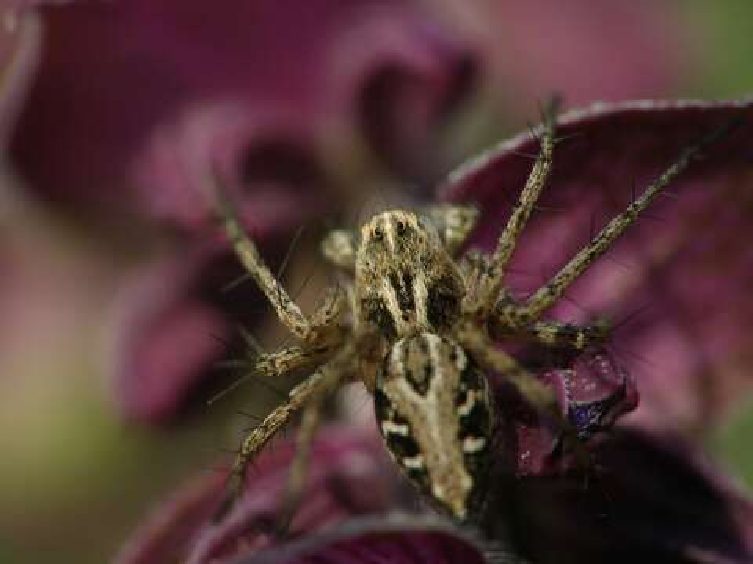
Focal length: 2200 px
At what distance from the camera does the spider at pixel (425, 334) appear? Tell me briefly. It's about 5.1 cm away.
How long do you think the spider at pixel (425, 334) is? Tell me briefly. It's about 1.4 cm long.
